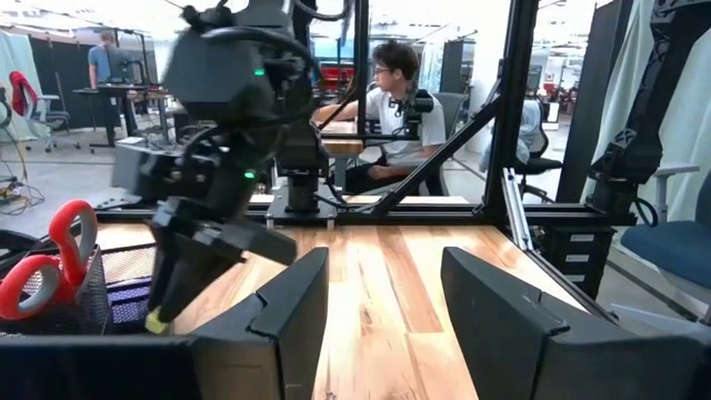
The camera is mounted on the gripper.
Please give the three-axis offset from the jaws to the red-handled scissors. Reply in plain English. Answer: You'd move 8.3 in to the left, 3.0 in down and 4.4 in forward.
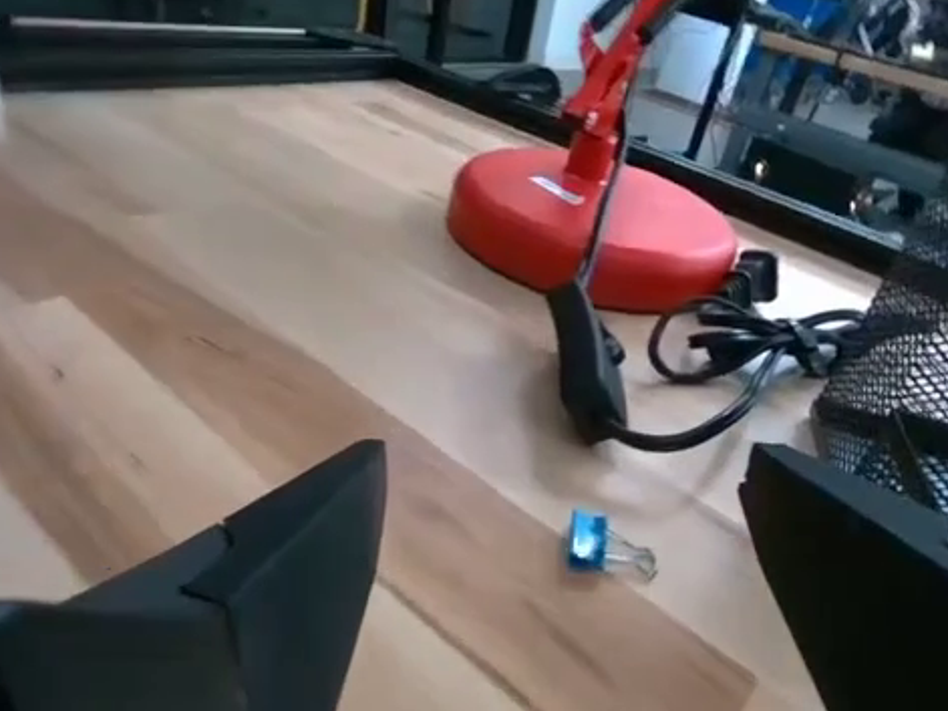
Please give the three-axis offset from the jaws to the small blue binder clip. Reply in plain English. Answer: You'd move 0.5 in to the right, 2.0 in down and 1.6 in forward.
